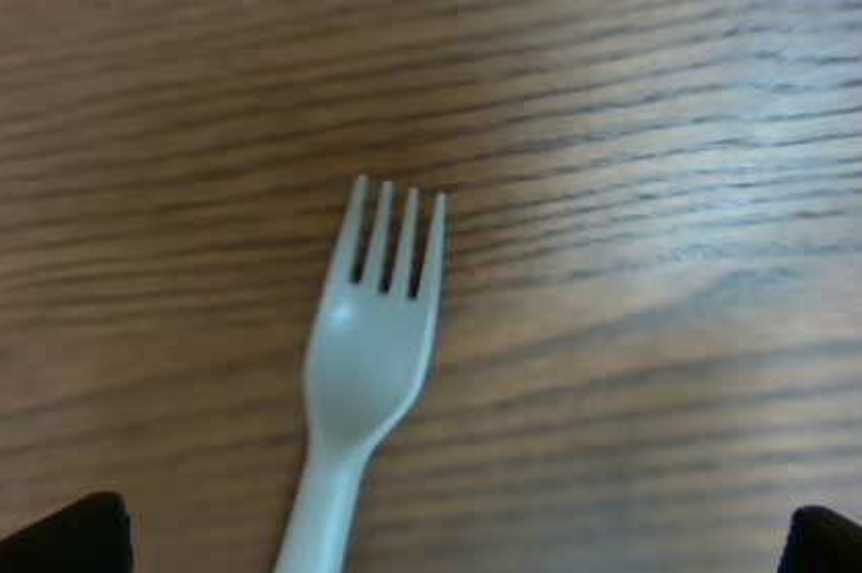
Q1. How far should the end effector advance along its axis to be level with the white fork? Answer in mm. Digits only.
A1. 57

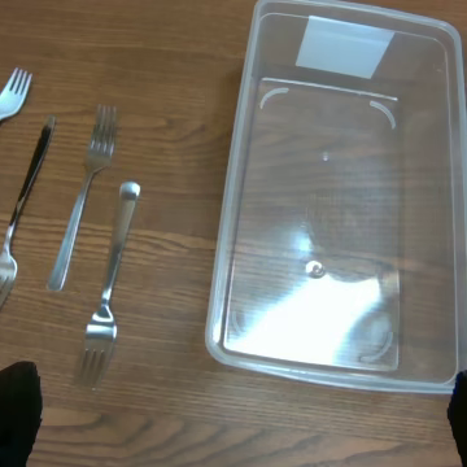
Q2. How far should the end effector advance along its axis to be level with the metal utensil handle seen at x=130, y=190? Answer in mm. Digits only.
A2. 311

